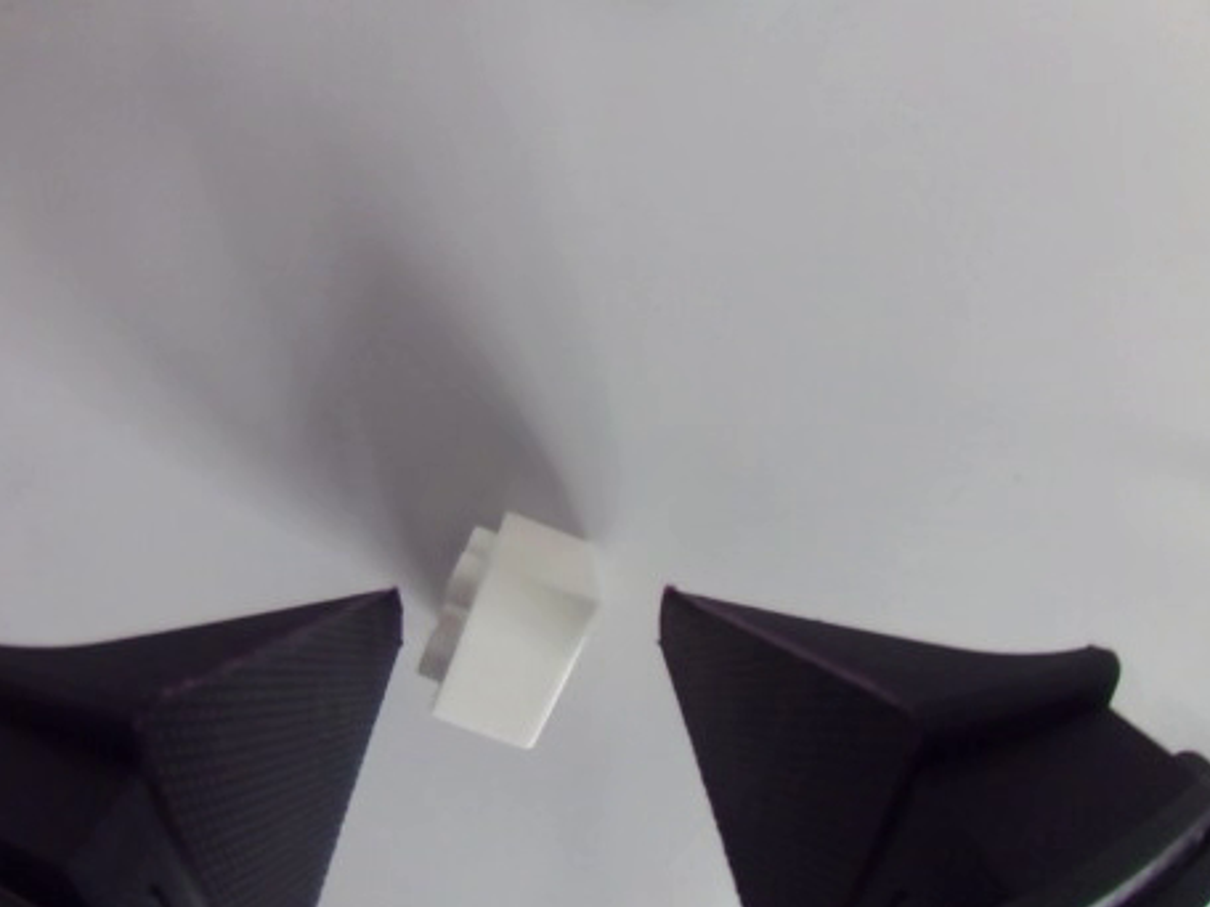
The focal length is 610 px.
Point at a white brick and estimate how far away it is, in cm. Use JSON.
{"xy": [516, 637], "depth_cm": 9.4}
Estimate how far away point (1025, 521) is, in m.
0.119
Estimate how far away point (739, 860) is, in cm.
7.5
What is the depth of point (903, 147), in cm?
10.7
